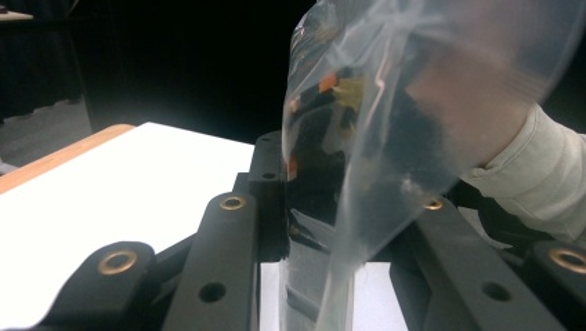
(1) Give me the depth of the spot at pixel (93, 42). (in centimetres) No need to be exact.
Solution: 116
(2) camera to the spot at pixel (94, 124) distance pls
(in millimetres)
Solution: 1317
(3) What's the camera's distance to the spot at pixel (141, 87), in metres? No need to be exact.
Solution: 1.31
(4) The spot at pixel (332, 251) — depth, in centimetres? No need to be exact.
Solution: 9
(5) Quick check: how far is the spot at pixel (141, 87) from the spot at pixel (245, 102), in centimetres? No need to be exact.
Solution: 52
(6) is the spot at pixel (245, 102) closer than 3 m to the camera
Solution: Yes.
